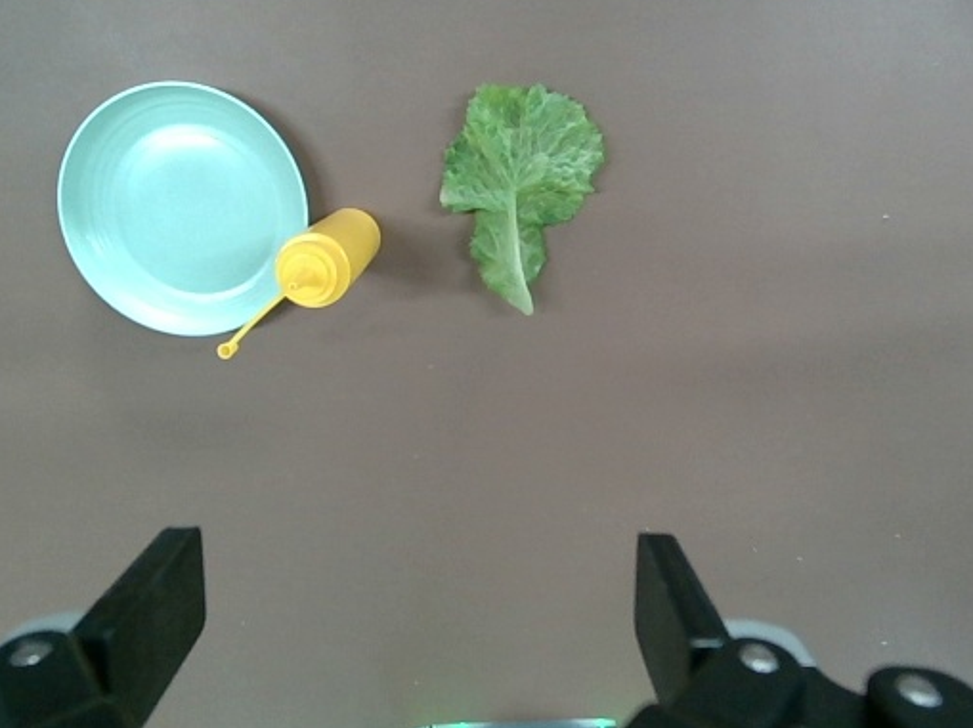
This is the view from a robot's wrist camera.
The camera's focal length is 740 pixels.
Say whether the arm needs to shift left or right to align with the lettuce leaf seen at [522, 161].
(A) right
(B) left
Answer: (A)
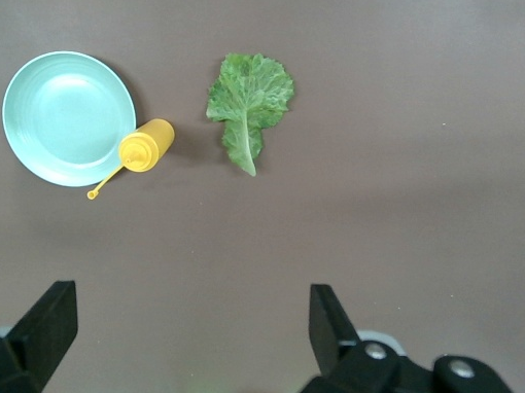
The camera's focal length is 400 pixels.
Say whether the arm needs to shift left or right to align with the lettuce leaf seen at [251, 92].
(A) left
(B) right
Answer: (B)
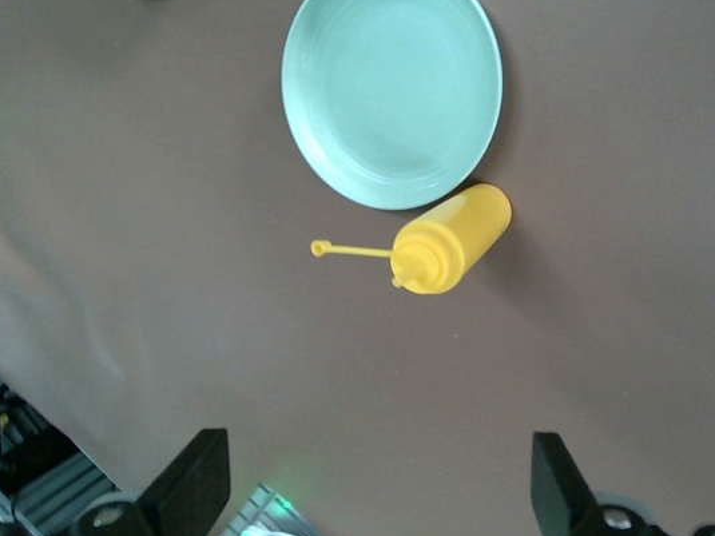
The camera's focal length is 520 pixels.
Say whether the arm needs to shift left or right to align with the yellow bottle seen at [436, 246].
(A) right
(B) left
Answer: (A)
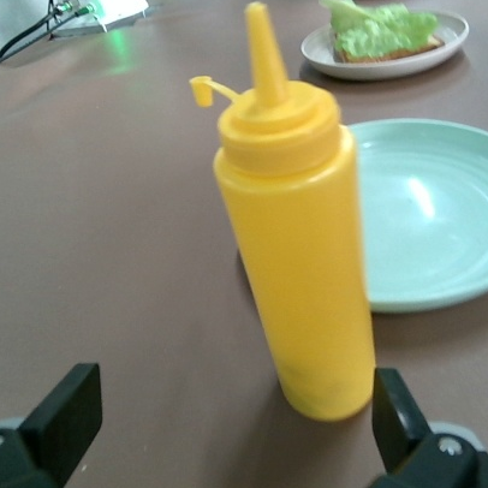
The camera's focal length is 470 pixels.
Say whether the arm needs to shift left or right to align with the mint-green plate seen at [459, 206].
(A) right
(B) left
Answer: (A)
